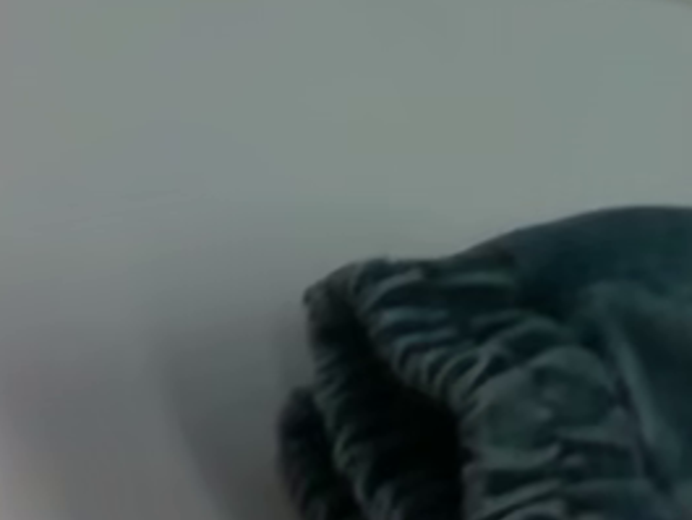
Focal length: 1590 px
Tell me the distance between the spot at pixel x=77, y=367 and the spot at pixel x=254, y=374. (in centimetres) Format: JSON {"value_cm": 3.4}
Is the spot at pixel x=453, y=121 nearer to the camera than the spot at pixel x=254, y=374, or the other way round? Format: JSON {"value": "spot at pixel x=254, y=374"}
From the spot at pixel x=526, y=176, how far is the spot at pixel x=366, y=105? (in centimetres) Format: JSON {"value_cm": 4.3}
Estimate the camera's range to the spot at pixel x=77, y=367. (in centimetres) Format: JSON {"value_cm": 27.7}
